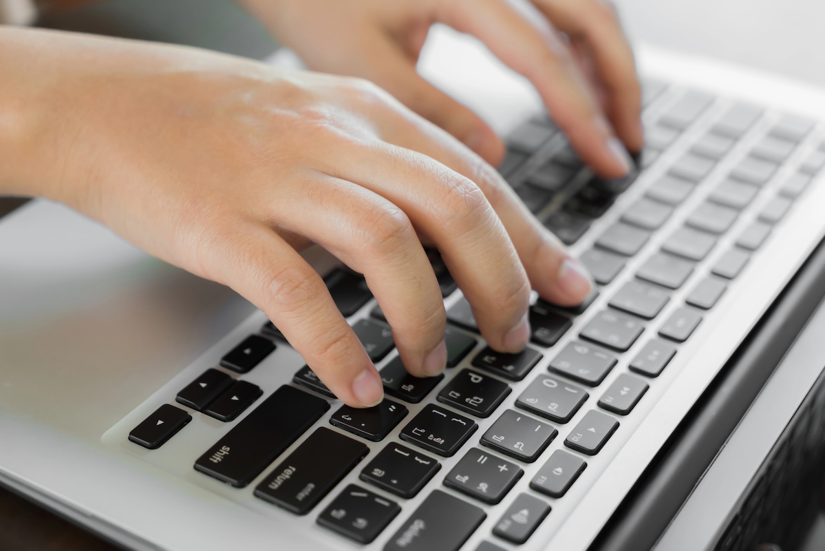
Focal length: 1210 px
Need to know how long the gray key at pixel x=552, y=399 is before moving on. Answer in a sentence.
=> I'd put the gray key at pixel x=552, y=399 at 17 mm.
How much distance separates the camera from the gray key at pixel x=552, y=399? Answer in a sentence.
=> Its depth is about 307 mm.
